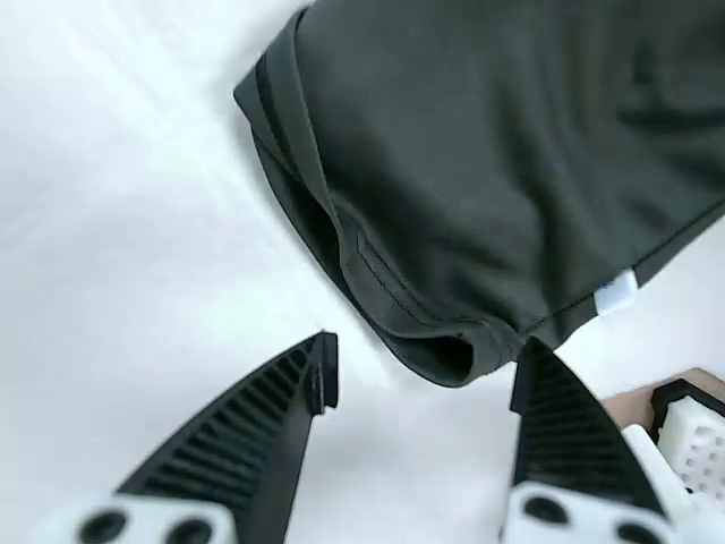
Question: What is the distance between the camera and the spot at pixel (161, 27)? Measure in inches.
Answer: About 7.3in.

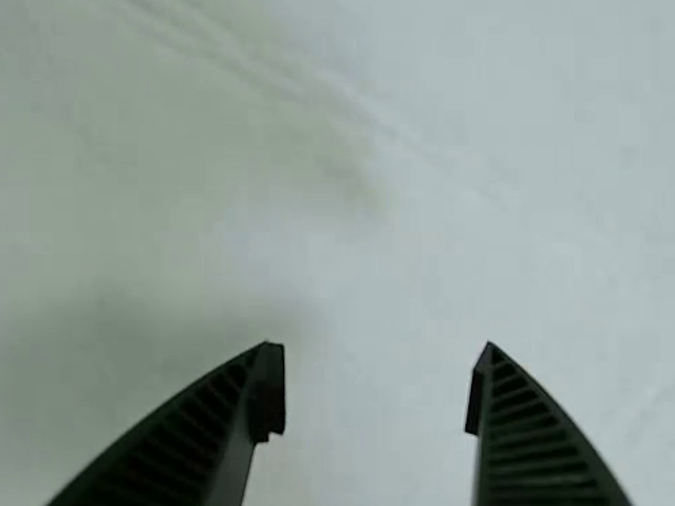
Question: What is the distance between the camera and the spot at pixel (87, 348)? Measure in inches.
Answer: About 7.0in.

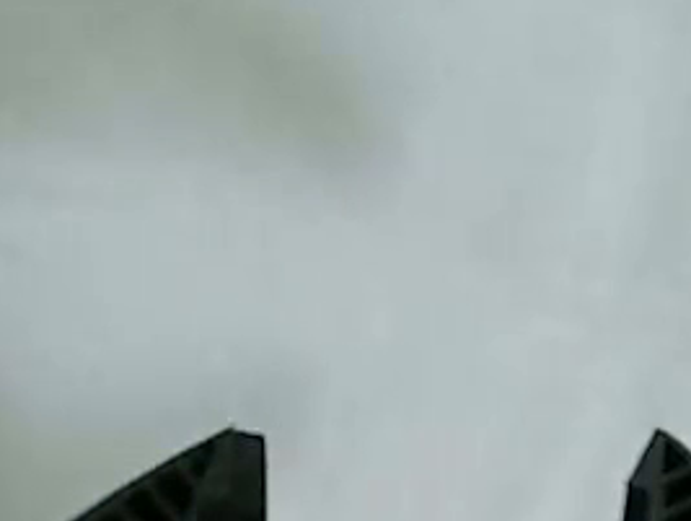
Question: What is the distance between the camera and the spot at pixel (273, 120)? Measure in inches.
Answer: About 6.4in.

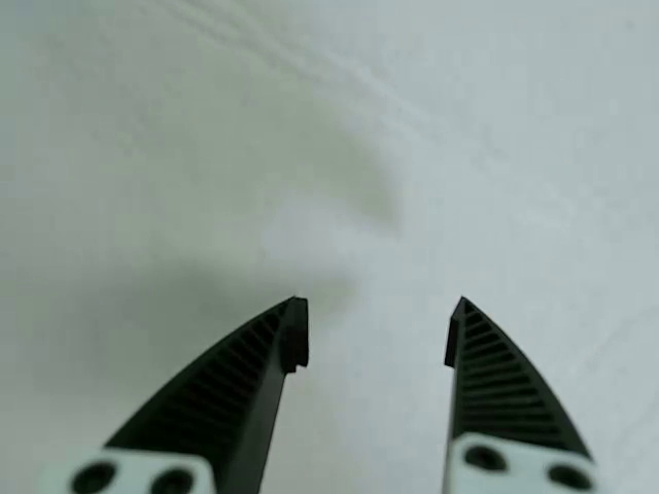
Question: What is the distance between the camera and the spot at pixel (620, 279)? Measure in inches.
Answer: About 5.9in.

